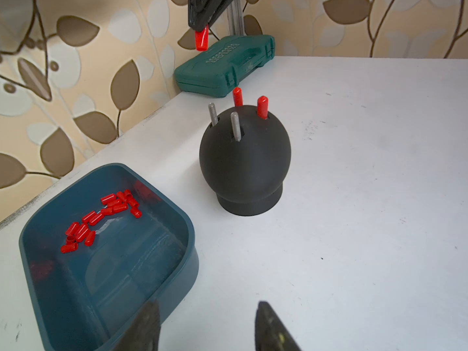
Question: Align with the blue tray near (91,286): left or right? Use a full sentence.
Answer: Relative to the gripper, the blue tray near (91,286) is on the left.

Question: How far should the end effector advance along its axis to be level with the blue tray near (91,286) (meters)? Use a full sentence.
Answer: Projected onto the approach axis, the distance from the fingertips to the blue tray near (91,286) comes to 0.143 meters.

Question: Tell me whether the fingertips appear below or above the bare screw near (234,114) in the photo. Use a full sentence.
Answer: The fingertips appear below the bare screw near (234,114) in the photo.

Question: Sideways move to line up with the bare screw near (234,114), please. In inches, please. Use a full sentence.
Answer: In the left-right direction, the bare screw near (234,114) is displaced from the claw by 1.1 inches right.

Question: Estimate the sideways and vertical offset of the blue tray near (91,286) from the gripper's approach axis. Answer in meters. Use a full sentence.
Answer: The sideways and vertical offset from the gripper's axis to the blue tray near (91,286) is 0.155 meters left and 0.153 meters down.

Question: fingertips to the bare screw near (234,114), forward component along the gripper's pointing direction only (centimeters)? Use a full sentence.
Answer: Moving straight along its axis, the tool tip reaches the level of the bare screw near (234,114) after 17.0 centimeters.

